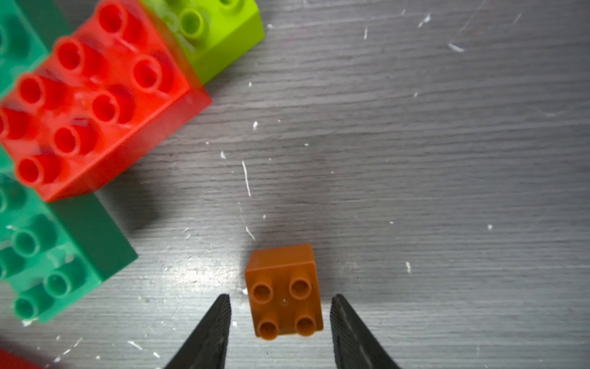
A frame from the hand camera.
| lateral and vertical fingertip move to the orange brick at (x=284, y=292) | 0.0 in to the left / 0.5 in up. |
| the orange brick at (x=284, y=292) observed depth | 3.4 in. |
